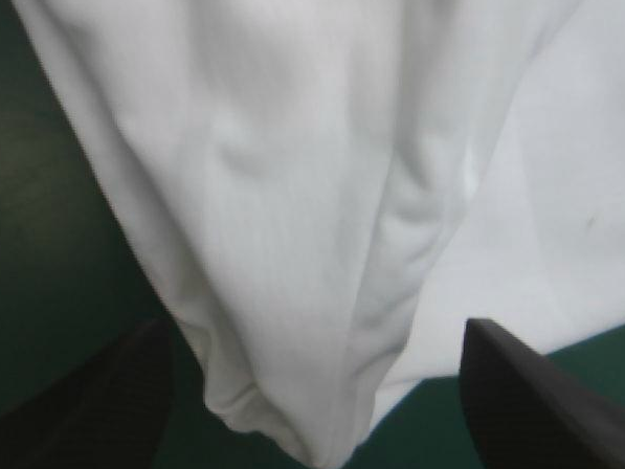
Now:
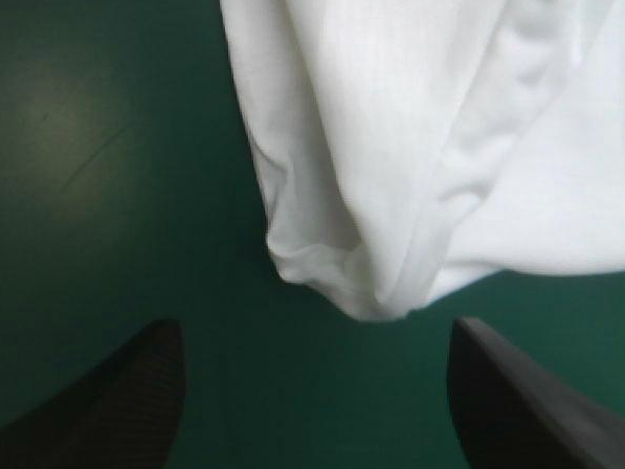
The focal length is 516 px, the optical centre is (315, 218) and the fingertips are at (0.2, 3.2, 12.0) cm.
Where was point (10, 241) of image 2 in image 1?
out of view
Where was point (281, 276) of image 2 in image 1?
[226, 429]
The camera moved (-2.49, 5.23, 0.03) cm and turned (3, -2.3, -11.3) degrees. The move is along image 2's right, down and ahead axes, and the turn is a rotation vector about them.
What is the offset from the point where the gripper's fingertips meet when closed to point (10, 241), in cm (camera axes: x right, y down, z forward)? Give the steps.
Same point in image 1: out of view, so can't triangulate
Depth ≈ 16.3 cm
Right of the camera = (x - centre x) × depth / focal length = (10 - 315) × 16.3 / 516 = -9.6 cm
Down from the camera = (y - centre y) × depth / focal length = (241 - 218) × 16.3 / 516 = 0.7 cm
From the fingertips = (right, down, depth) - fingertips = (-9.6, 0.7, 16.3) - (0.2, 3.2, 12.0) = (-9.8, -2.5, 4.3) cm
Is that point where the fingertips would close? no
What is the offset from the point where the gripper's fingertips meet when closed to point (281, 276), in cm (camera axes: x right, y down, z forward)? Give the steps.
Same point in image 1: (226, 429)
Lens distortion: small
With the camera's turn undone = (226, 429) rotated by (-3, 2.3, 11.3) degrees = (203, 439)
Parallax in y = 439 - 276 = 163 px
Pixels from centre = 439 - 218 = 221 px
Depth = (focal length × move down - pixels from centre × move ahead) / parallax = (516 × 5.23 - 221 × 0.03) / 163 = (2698.68 - 6.63) / 163 = 2692.05 / 163 = 16.5 cm
Right of the camera = (x - centre x) × depth / focal length = (281 - 315) × 16.5 / 516 = -1.1 cm
Down from the camera = (y - centre y) × depth / focal length = (276 - 218) × 16.5 / 516 = 1.9 cm
From the fingertips = (right, down, depth) - fingertips = (-1.1, 1.9, 16.5) - (0.2, 3.2, 12.0) = (-1.3, -1.3, 4.5) cm
Is that point where the fingertips would close? no
